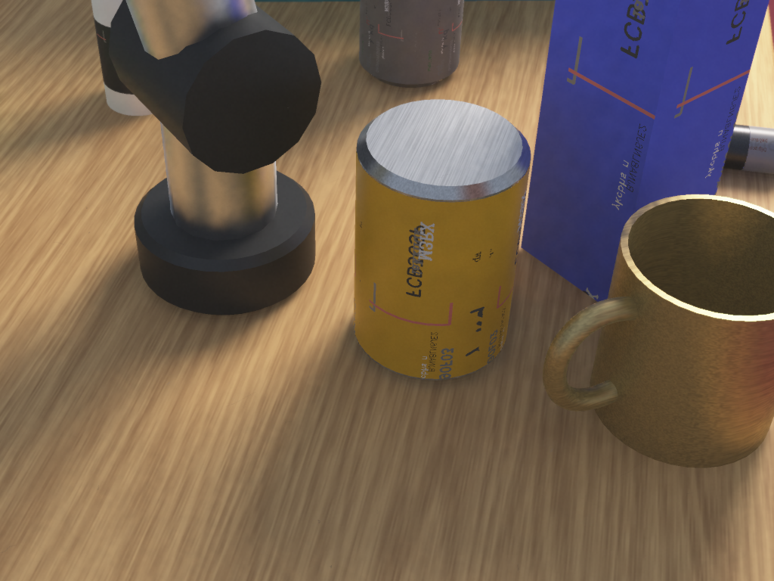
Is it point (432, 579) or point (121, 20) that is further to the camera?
point (121, 20)

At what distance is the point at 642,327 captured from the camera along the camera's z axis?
1.481ft

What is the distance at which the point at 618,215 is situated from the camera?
524mm

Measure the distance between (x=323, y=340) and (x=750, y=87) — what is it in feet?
1.200

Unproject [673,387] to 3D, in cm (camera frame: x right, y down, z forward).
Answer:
(11.7, 4.0, 45.6)

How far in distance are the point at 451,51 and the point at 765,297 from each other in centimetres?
28.9

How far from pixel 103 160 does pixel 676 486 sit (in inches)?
14.52

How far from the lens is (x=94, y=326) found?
1.765ft

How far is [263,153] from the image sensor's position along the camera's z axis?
1.639 feet

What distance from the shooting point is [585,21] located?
49.1cm

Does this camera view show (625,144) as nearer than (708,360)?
No

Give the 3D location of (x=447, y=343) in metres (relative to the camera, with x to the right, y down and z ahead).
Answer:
(0.027, 0.024, 0.497)

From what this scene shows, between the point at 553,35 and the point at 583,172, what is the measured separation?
66mm

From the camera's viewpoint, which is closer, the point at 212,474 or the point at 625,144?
the point at 212,474

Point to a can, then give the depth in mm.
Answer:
[437, 236], 457 mm

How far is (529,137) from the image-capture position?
0.676 m

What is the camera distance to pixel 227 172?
51.1cm

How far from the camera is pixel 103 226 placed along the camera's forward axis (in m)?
0.597
